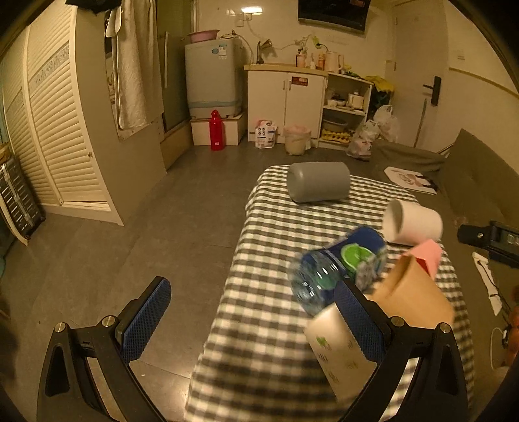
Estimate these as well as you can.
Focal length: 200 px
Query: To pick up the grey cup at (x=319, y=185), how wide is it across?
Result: 2.7 inches
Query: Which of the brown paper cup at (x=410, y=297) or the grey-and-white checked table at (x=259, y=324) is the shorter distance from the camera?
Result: the brown paper cup
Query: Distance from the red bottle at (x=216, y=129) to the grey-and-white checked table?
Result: 68.6 inches
